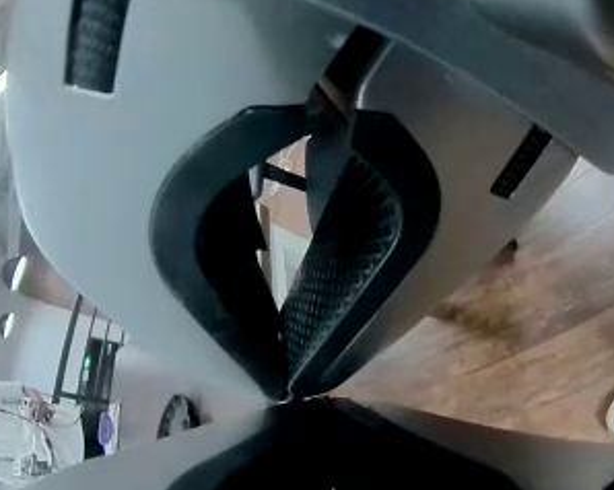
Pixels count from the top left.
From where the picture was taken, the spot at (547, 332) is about 28.1 inches away.
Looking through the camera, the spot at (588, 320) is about 25.1 inches away.
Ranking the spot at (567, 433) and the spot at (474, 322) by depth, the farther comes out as the spot at (474, 322).
